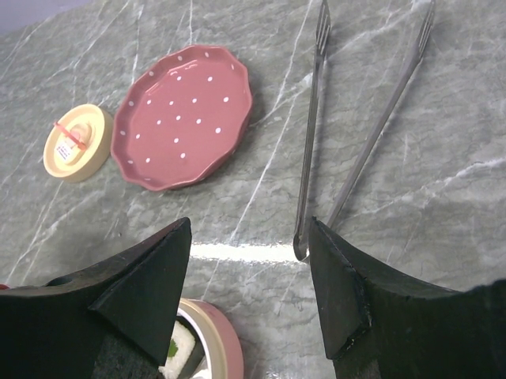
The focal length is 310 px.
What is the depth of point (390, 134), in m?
0.29
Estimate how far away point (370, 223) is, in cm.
26.9
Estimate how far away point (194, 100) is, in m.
0.38
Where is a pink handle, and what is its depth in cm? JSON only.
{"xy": [58, 125], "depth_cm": 43.4}
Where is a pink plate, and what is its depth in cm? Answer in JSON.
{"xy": [182, 118], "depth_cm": 38.1}
